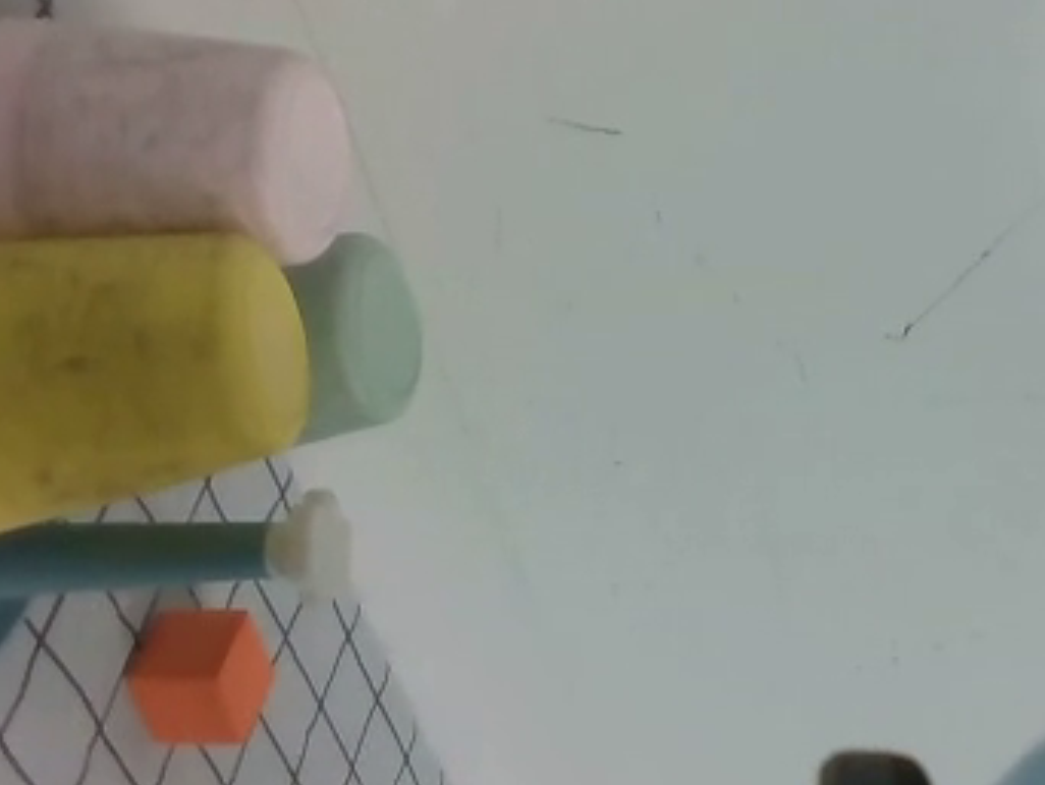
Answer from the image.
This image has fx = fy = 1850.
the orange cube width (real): 54 mm
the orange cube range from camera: 721 mm
